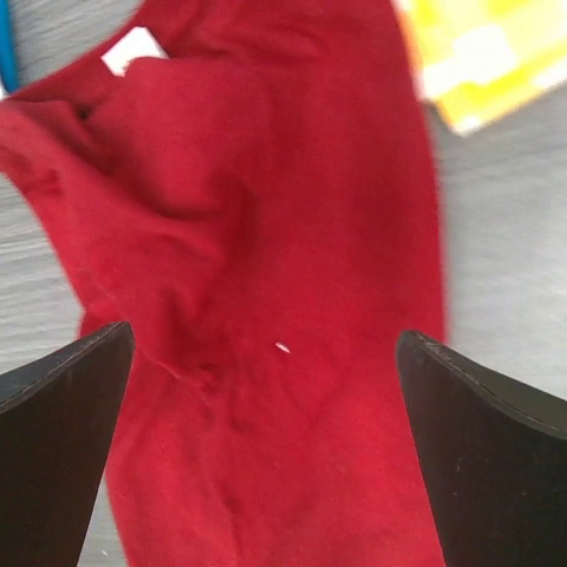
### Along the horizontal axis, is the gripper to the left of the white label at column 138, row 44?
no

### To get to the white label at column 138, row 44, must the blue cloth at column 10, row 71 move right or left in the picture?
right

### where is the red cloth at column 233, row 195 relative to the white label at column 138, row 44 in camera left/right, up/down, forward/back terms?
0.048 meters to the right; 0.078 meters down; 0.001 meters back

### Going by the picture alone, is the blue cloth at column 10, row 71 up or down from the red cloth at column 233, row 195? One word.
up

